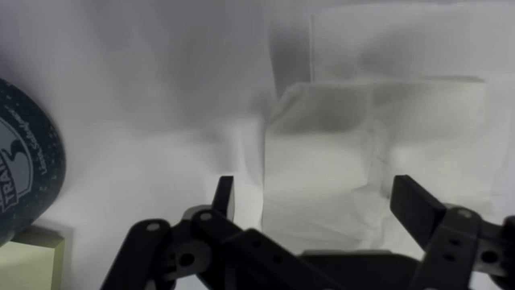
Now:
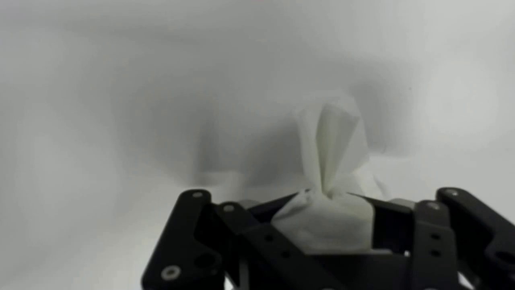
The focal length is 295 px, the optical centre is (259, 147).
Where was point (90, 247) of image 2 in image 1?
[145, 115]
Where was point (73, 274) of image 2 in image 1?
[140, 144]
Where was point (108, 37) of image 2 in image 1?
out of view
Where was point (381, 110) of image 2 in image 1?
out of view
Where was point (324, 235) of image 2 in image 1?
on the gripper
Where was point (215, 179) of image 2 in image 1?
[244, 12]
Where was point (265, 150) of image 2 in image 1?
out of view
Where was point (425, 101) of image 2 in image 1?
out of view
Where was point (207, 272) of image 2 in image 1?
on the gripper
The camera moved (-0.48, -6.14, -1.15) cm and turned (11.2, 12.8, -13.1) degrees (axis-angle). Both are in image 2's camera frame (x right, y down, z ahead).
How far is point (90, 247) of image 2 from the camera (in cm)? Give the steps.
Match in image 1: (145, 115)
Lens distortion: small
Corrected for the turn = (145, 115) rotated by (-11.2, -12.8, 13.1) degrees = (68, 136)
Disparity in y = 136 - 247 = -111 px
Pixels from centre = 136 - 147 = -11 px
Depth = (focal length * move down - pixels from centre * move ahead) / disparity = (295 * (-6.14) - (-11) * (-1.15)) / (-111) = (-1811.3 - 12.65) / (-111) = -1823.95 / (-111) = 16.4 cm
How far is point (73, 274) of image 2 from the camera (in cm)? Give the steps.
Match in image 1: (140, 144)
Lens distortion: small
Corrected for the turn = (140, 144) rotated by (-11.2, -12.8, 13.1) degrees = (51, 166)
Disparity in y = 166 - 274 = -108 px
Pixels from centre = 166 - 147 = 19 px
Depth = (focal length * move down - pixels from centre * move ahead) / disparity = (295 * (-6.14) - 19 * (-1.15)) / (-108) = (-1811.3 - (-21.85)) / (-108) = -1789.45 / (-108) = 16.6 cm
